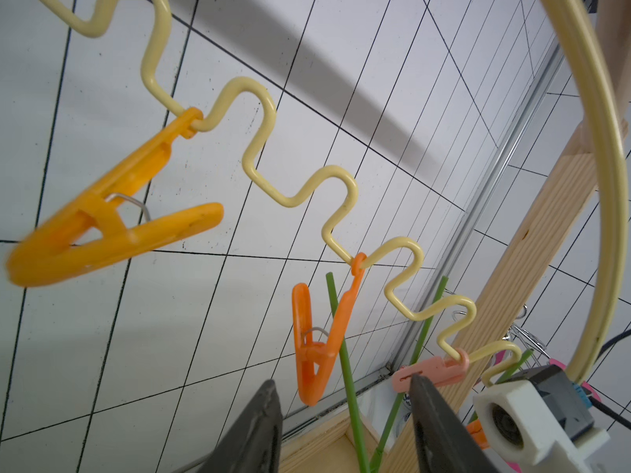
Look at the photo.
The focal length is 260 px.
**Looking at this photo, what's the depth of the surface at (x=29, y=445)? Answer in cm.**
24 cm

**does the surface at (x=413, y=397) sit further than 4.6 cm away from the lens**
yes

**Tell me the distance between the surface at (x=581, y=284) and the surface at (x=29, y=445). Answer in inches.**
32 in

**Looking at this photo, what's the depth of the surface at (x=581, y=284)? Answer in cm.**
49 cm

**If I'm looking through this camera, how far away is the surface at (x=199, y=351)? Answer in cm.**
31 cm

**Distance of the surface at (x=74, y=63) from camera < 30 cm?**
yes

